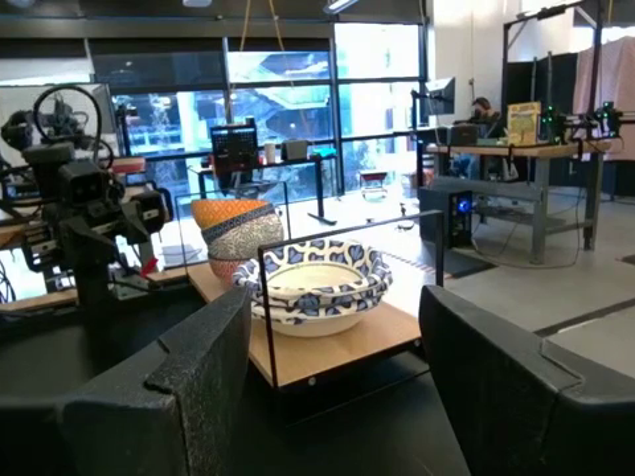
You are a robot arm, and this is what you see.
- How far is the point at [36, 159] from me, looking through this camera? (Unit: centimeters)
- Around 54.0 centimeters
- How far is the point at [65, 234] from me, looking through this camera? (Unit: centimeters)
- Around 50.4 centimeters
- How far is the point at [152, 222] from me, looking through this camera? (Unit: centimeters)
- Around 59.7 centimeters
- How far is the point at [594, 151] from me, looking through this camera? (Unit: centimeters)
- Around 341.6 centimeters
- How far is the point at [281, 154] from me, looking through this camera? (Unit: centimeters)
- Around 447.2 centimeters
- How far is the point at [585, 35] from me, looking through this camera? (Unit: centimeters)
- Around 463.2 centimeters
